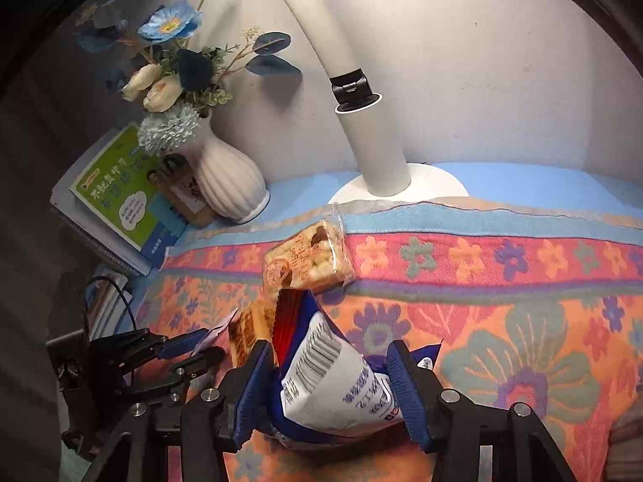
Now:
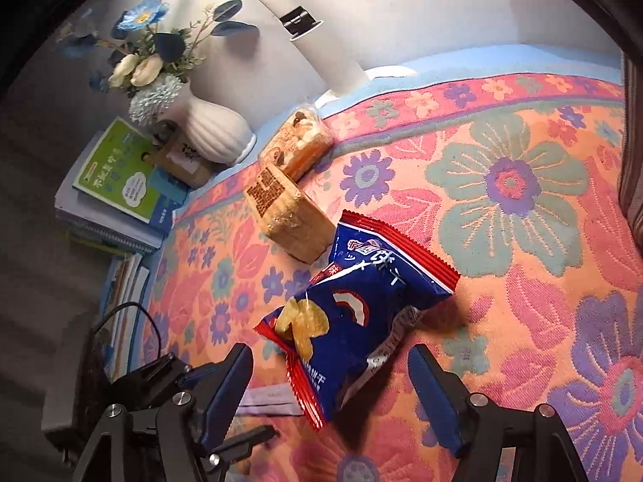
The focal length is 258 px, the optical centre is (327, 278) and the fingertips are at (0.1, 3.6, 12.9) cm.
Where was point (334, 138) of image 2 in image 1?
[354, 275]
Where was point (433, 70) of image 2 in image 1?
[491, 211]
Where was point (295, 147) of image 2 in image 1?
[307, 274]
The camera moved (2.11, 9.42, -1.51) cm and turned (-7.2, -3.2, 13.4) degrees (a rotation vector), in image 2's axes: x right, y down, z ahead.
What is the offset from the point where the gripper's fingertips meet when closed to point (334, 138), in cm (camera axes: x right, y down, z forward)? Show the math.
Same point in image 1: (354, 275)
Lens distortion: too large to triangulate
Estimated depth ≈ 21.7 cm
Right of the camera ≈ 0.7 cm
Down from the camera ≈ -13.2 cm
From the fingertips = (right, down, depth) - fingertips = (0.7, -13.2, 21.7) - (0.1, 3.6, 12.9) = (0.6, -16.8, 8.8) cm
Is that point where the fingertips would close? no
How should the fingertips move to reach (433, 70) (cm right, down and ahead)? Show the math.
Same point in image 1: (491, 211)
Lens distortion: too large to triangulate
Estimated depth ≈ 17.1 cm
Right of the camera ≈ 10.2 cm
Down from the camera ≈ -20.1 cm
From the fingertips = (right, down, depth) - fingertips = (10.2, -20.1, 17.1) - (0.1, 3.6, 12.9) = (10.1, -23.7, 4.2) cm
Is that point where the fingertips would close? no
